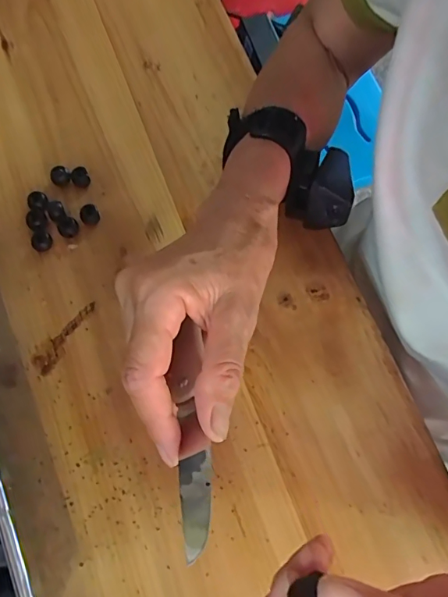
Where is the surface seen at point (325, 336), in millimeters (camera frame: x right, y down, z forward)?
(73, 29, 334)

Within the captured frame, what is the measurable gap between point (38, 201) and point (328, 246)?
0.230 metres

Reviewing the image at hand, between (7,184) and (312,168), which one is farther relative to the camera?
(7,184)

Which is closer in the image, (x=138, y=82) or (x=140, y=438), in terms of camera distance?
(x=140, y=438)

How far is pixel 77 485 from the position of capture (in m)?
0.284

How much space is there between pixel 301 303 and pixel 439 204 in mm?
110

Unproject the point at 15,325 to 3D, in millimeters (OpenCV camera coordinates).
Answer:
(-156, 21, 314)

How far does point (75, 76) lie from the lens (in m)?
0.394

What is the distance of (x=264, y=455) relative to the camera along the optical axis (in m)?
0.301

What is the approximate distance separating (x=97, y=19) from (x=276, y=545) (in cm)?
46.3

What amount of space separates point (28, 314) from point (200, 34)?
0.986ft

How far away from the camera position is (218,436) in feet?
0.646

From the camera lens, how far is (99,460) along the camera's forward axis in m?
0.290

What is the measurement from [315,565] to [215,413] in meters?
0.071

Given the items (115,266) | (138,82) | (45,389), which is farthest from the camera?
(138,82)

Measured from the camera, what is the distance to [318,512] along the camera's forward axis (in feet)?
0.956

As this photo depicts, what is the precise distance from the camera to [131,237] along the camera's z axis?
343 mm

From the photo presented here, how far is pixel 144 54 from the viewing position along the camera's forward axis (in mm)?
404

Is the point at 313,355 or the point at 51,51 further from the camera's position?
the point at 51,51

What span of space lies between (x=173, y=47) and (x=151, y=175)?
135mm

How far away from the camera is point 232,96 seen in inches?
15.43

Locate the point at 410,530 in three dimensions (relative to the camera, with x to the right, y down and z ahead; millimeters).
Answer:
(120, 151, 293)

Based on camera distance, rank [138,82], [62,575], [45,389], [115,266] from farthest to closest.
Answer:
[138,82]
[115,266]
[45,389]
[62,575]
